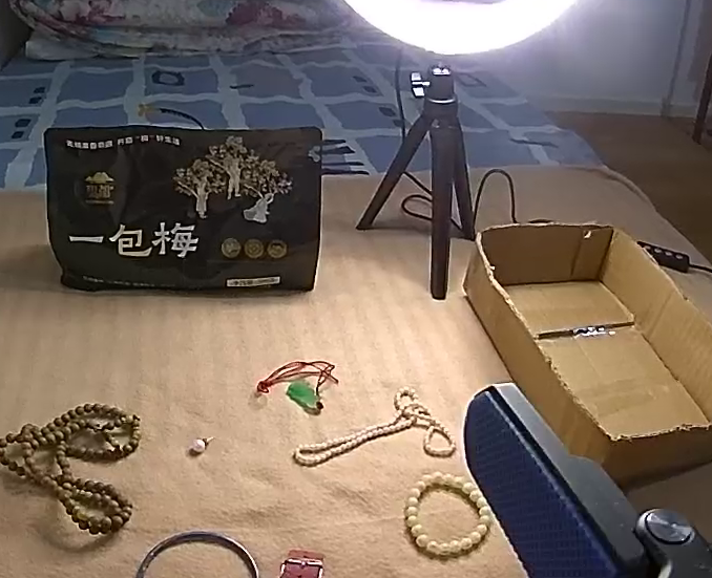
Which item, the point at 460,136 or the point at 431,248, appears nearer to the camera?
the point at 460,136

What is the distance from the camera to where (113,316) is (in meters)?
0.516

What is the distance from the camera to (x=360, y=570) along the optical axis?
361 millimetres

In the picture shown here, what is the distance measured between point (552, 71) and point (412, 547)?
1963mm

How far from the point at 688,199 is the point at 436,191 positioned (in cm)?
136.3

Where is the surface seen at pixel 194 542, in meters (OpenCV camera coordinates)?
(-0.088, 0.154, 0.359)

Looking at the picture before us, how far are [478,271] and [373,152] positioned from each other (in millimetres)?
375

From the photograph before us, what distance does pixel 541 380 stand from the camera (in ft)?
1.487

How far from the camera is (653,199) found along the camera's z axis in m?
1.612

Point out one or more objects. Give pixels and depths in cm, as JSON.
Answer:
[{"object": "black pouch", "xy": [185, 212], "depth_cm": 52.8}]

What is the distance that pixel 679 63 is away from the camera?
2.109m

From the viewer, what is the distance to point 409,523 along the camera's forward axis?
39.1 centimetres

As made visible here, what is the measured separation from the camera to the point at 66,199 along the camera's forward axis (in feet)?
1.638

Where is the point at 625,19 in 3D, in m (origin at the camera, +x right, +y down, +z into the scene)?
(0.981, -0.866, 1.968)

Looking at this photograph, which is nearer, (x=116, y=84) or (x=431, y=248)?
(x=431, y=248)

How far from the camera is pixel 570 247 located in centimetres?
61.2

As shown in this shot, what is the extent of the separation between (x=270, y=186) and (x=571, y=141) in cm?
64.2

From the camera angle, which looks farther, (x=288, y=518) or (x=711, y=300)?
(x=711, y=300)
